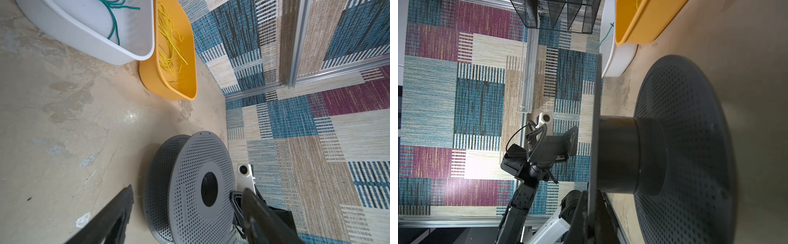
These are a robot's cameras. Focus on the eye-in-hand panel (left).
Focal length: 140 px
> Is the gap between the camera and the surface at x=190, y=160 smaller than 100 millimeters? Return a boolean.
false
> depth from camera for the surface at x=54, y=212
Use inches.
6.1 inches
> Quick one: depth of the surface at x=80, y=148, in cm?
18.4 centimeters
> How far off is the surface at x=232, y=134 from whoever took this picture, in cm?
90.2 centimeters
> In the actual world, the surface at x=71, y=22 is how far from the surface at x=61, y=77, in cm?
7.4 centimeters
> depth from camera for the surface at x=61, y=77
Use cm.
17.7 centimeters
